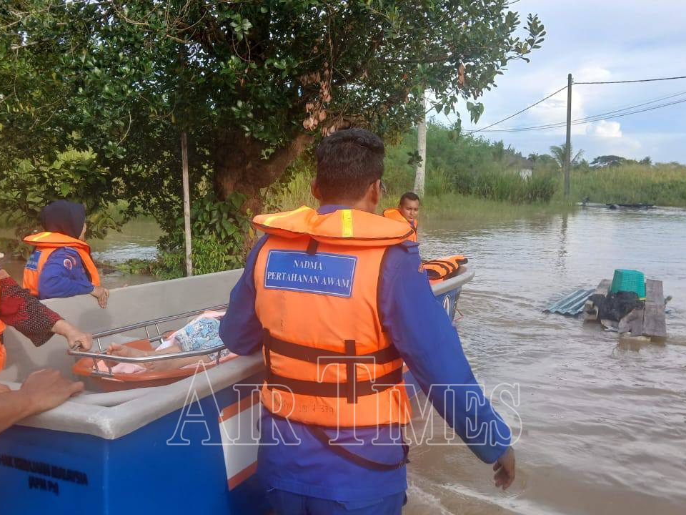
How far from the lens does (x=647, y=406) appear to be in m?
5.10

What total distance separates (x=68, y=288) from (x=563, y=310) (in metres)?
6.14

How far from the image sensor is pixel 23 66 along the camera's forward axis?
22.1 ft

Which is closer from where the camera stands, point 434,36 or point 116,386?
point 116,386

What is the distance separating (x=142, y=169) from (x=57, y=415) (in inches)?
283

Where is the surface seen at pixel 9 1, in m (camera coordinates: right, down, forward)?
(-3.54, -2.72, 7.01)

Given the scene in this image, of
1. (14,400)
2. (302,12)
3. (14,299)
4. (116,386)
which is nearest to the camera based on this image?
(14,400)

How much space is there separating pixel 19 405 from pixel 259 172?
6.64 meters

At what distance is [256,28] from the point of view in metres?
6.89

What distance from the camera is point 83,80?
639 centimetres

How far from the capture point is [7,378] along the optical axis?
3797 millimetres

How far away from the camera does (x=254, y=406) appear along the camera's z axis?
2578 mm

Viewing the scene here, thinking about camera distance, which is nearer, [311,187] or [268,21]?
[311,187]

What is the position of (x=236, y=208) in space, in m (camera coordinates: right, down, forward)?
(-1.35, -0.62, 8.29)

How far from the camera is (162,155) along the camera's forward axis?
28.2 ft

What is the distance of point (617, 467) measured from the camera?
4.07 metres

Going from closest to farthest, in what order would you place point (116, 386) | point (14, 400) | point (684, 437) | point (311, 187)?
point (14, 400), point (311, 187), point (116, 386), point (684, 437)

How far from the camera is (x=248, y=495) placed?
2.60 m

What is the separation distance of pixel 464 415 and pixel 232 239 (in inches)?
262

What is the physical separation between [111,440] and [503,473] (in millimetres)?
1205

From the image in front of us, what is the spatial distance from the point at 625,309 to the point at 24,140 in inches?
292

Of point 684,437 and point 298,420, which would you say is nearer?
point 298,420

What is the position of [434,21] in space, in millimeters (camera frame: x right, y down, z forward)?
(968, -2488, 6905)
